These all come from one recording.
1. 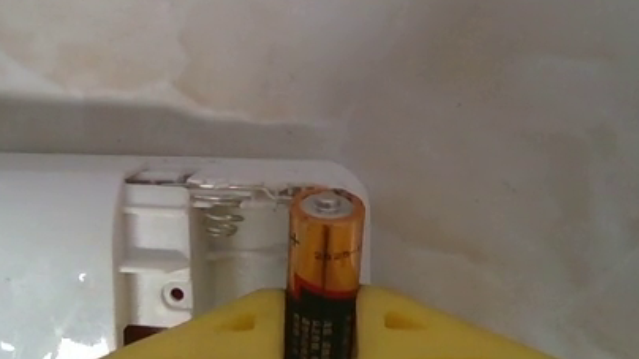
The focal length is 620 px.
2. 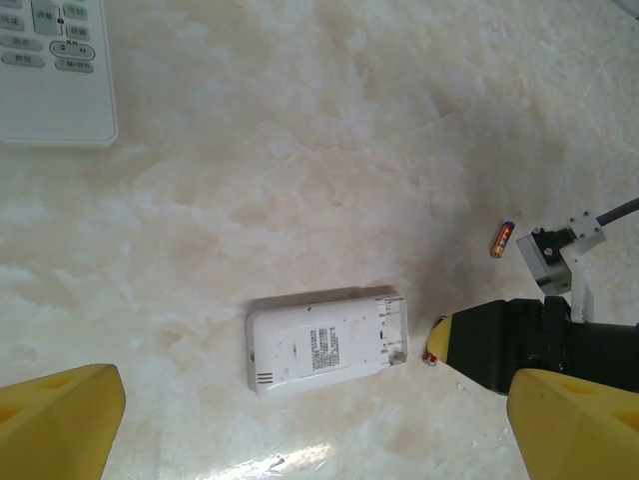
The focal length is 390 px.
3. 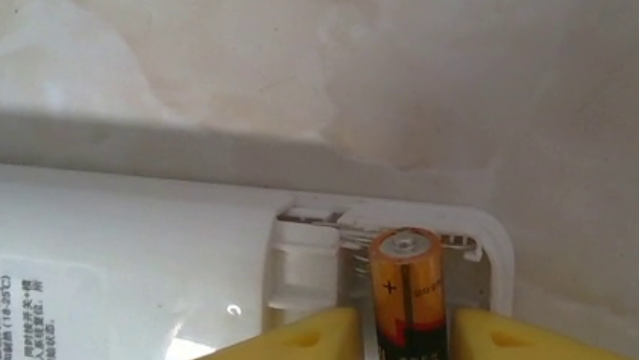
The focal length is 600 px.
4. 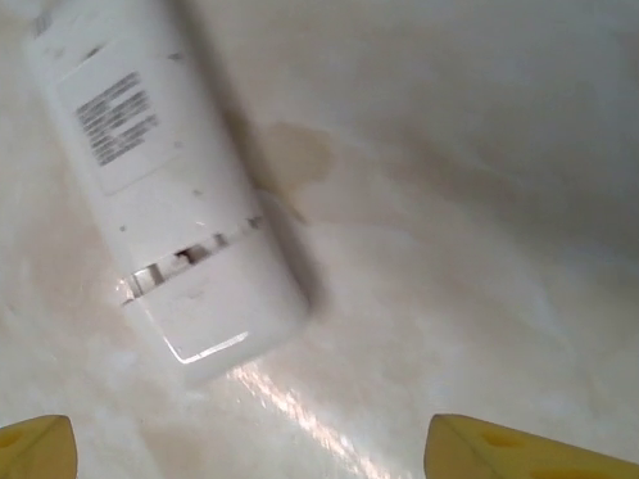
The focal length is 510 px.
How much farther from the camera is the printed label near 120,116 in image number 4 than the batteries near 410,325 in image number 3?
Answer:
8.0 centimeters.
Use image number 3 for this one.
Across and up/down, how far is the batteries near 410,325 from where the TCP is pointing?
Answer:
Left by 0.0 centimeters, up by 1.1 centimeters.
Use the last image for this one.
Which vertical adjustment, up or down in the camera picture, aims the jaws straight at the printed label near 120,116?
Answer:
Up.
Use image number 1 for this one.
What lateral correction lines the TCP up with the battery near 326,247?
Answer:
Right by 0.1 centimeters.
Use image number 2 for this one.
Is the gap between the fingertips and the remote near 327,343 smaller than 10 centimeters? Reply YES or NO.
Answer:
NO.
